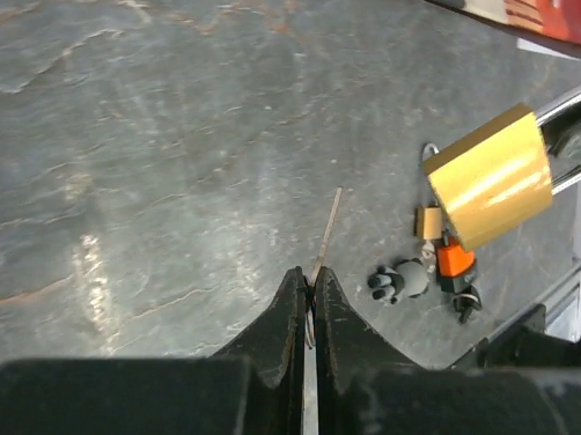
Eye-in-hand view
which farther the point at (382, 198) or the point at (507, 57)	the point at (507, 57)
the point at (1, 251) range from camera	17.6 centimeters
camera depth of the point at (568, 242)	68.9 centimeters
distance between the point at (382, 198) and the point at (66, 290)	22.1 centimeters
depth of the point at (416, 93)	35.2 centimeters
Euclidean the point at (416, 93)–the point at (568, 242)	50.0 centimeters
depth of the point at (281, 321)	9.9 centimeters
